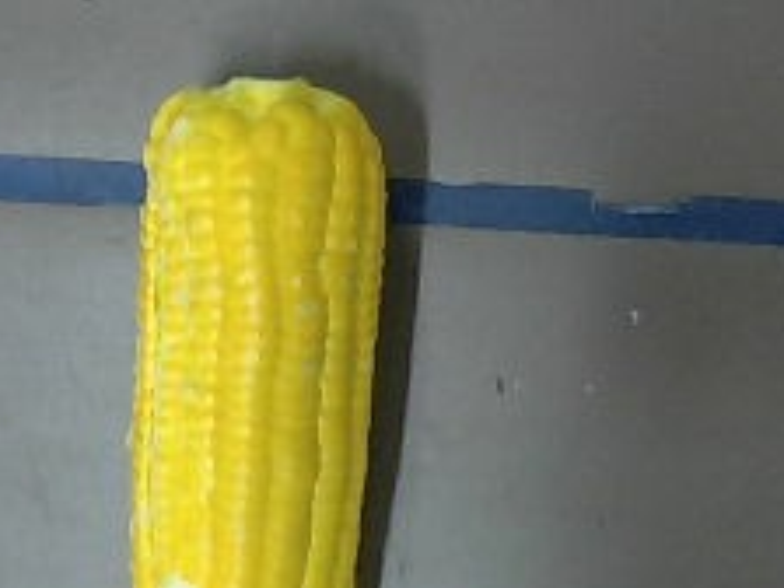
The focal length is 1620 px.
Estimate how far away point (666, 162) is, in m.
0.339
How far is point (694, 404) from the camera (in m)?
0.348
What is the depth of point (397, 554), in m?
0.356
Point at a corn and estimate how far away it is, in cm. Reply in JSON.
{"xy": [264, 169], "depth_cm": 31.3}
